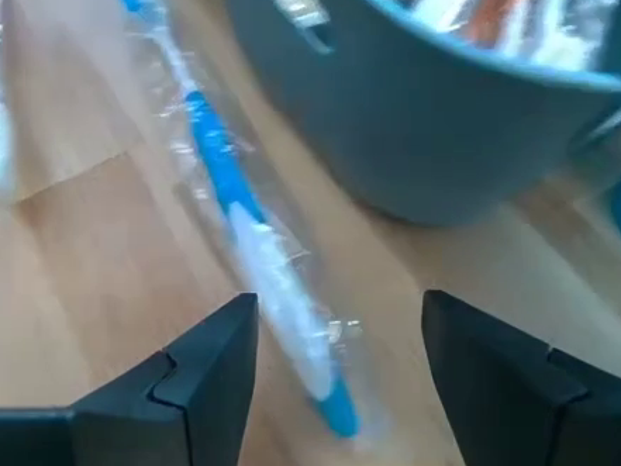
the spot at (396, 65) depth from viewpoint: 8.2 centimeters
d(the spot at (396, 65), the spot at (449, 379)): 6.1 centimeters
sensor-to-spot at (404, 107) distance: 9.0 centimeters
